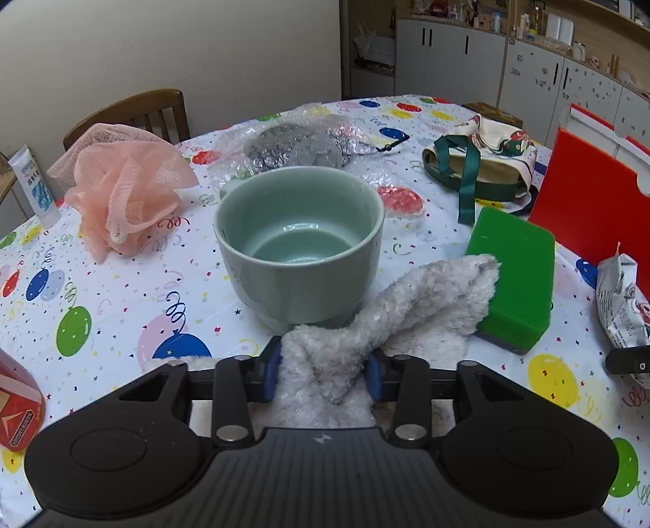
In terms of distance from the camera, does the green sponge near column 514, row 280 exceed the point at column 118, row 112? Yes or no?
no
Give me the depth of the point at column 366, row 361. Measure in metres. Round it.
approx. 0.12 m
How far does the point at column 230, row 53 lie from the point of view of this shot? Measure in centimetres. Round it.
approx. 83 cm
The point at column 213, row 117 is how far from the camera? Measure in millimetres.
approx. 955 mm
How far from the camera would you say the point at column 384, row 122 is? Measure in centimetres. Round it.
approx. 42 cm
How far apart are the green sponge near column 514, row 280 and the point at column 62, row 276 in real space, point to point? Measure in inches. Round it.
approx. 15 in
